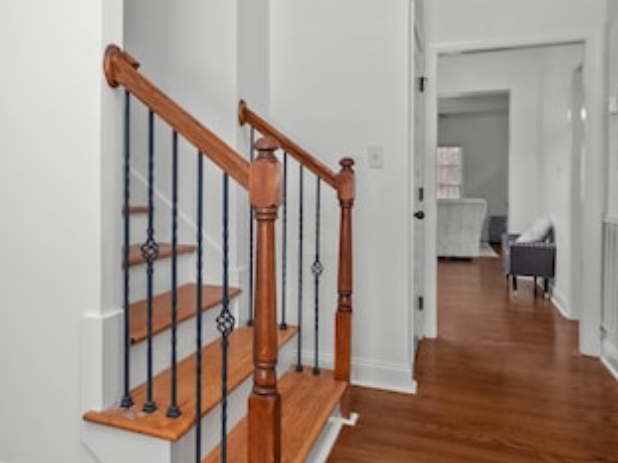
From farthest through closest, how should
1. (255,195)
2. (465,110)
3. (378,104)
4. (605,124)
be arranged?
(465,110), (605,124), (378,104), (255,195)

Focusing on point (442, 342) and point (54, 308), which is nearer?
point (54, 308)

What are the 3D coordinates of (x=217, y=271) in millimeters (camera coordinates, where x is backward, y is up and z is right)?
(-2502, -169, -407)

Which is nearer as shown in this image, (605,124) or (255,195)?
(255,195)

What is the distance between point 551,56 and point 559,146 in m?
0.91

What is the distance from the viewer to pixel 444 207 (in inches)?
315

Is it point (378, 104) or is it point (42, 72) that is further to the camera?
point (378, 104)

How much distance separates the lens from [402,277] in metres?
3.09

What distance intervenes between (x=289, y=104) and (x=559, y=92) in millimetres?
3639

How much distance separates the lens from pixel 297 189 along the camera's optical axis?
315cm

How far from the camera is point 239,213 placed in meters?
2.50

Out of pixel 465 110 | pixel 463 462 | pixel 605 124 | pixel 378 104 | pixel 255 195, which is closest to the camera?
pixel 255 195

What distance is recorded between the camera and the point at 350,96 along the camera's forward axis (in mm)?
3036

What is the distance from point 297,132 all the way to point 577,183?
2.60 meters

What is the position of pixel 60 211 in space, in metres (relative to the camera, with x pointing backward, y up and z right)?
(-1.59, 0.06, -0.73)

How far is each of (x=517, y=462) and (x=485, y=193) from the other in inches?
363

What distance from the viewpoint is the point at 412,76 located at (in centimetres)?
305

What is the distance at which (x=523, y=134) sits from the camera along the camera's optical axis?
795 cm

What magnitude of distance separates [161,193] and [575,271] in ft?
11.3

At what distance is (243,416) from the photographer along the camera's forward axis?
6.84ft

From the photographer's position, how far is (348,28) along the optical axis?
2995mm

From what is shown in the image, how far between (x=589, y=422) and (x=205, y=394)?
1.84 m

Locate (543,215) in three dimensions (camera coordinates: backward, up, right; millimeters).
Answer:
(-7157, 212, 2576)
